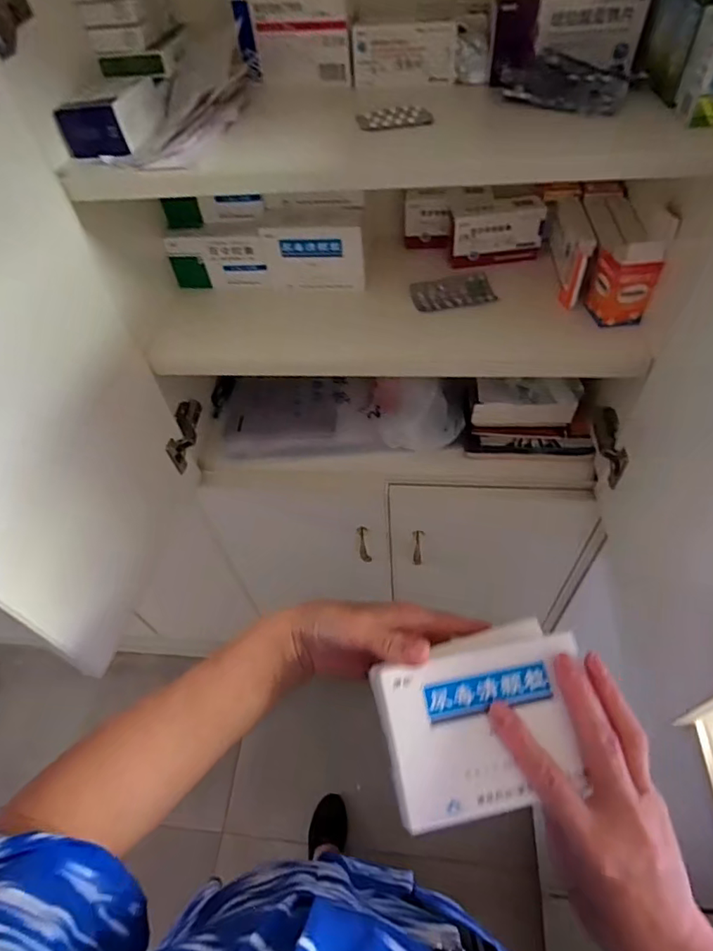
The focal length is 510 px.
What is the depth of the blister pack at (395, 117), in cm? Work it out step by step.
Opposite edges: (356, 122), (432, 114)
Physical size: about 7.4 cm
Apparent size = sqrt((432 - 356)^2 + (122 - 114)^2) = 76 px
Distance = focal length * physical size / apparent size = 510 * 7.4 / 76 = 49.7 cm
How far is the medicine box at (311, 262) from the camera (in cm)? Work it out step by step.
Opposite edges: (267, 258), (364, 258)
Physical size: about 12.8 cm
Apparent size = 364 - 267 = 97 px
Distance = focal length * physical size / apparent size = 510 * 12.8 / 97 = 67.3 cm
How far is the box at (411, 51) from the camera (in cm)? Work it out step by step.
Opposite edges: (352, 56), (456, 53)
Physical size: about 11.1 cm
Apparent size = sqrt((456 - 352)^2 + (56 - 53)^2) = 104 px
Distance = focal length * physical size / apparent size = 510 * 11.1 / 104 = 54.4 cm
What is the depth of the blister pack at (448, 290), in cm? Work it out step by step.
Opposite edges: (410, 298), (491, 286)
Physical size: about 10.9 cm
Apparent size = sqrt((491 - 410)^2 + (298 - 286)^2) = 82 px
Distance = focal length * physical size / apparent size = 510 * 10.9 / 82 = 67.8 cm
